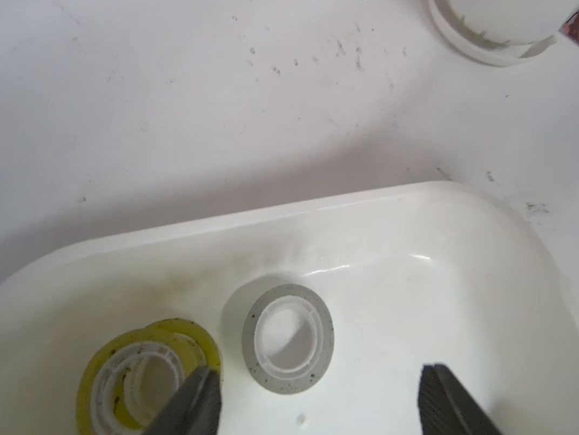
<question>Moving forward 50 millimetres along where it's aimed, does the hand stay short of the storage box located at (315, 207)?</question>
<answer>yes</answer>
<question>Which way is the storage box located at (315, 207) from the fingertips, left or right, and how far? In millimeters, please.</question>
<answer>left: 3</answer>
